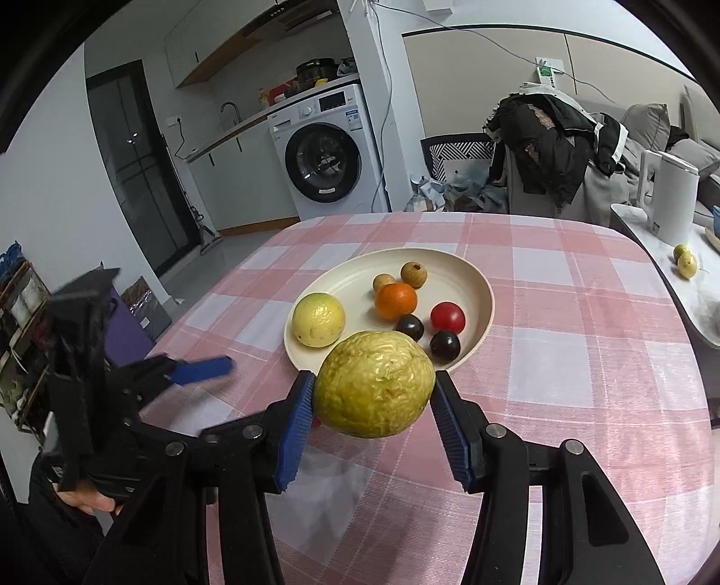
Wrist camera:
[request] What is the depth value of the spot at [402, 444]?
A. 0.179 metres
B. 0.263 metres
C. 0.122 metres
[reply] A.
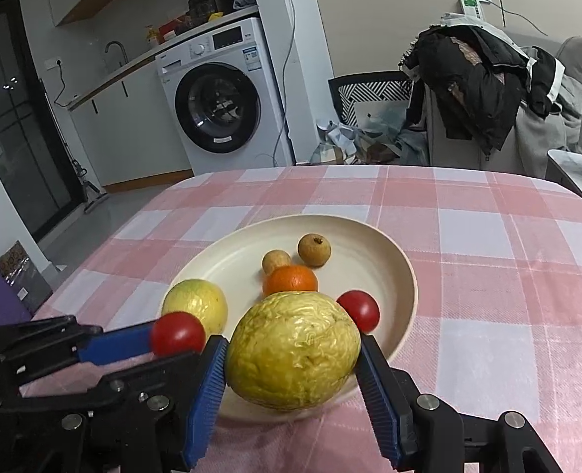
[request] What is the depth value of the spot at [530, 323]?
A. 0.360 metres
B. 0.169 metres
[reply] B.
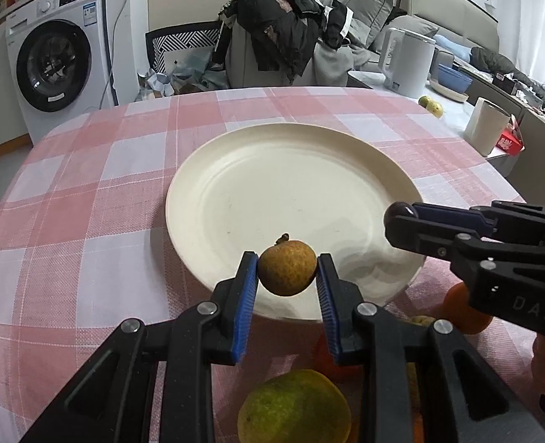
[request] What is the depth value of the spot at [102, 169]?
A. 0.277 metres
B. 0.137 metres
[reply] A.
